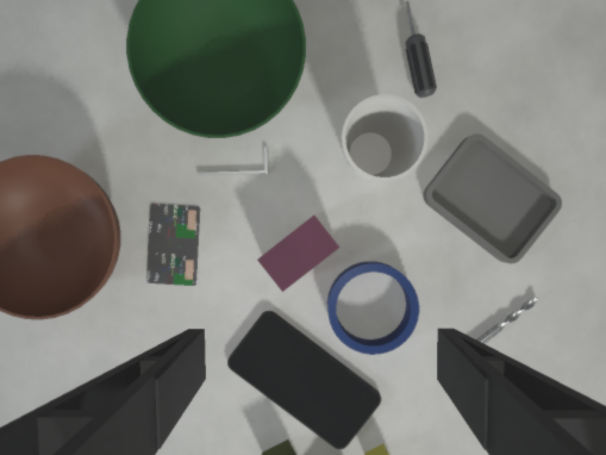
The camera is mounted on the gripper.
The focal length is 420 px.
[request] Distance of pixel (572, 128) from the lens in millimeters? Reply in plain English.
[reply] The distance from the camera to pixel (572, 128) comes out to 434 millimeters.
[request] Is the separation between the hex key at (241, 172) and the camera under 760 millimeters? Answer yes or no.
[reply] yes
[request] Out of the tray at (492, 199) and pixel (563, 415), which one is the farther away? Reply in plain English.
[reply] Of the pair the tray at (492, 199) and pixel (563, 415), the one farther out is the tray at (492, 199).
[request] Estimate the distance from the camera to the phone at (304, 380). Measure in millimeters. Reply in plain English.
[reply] In this image, the depth of the phone at (304, 380) is roughly 442 millimeters.
